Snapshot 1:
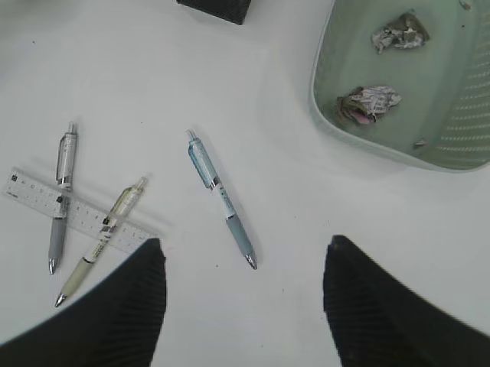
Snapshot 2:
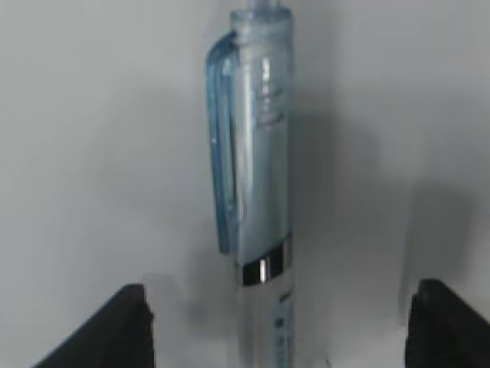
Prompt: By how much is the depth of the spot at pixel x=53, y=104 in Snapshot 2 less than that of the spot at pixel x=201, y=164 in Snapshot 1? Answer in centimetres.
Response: 25.1

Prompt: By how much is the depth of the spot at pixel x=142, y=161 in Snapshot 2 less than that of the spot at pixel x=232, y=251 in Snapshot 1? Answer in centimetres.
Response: 24.9

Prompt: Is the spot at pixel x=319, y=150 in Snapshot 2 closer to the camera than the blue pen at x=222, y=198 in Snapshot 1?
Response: yep

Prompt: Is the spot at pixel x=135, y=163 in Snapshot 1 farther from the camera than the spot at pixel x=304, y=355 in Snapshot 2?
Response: yep

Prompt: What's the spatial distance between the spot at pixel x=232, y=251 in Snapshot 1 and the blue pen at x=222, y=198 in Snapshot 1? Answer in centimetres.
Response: 5.3

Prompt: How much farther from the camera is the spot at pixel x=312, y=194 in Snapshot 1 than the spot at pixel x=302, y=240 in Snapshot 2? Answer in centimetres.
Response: 24.4

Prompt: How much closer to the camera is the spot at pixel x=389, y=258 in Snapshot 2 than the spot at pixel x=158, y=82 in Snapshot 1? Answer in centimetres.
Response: 25.6

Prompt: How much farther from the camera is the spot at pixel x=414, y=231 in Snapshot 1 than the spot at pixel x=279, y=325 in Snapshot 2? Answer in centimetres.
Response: 24.1

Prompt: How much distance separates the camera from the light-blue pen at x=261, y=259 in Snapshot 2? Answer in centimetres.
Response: 11.6

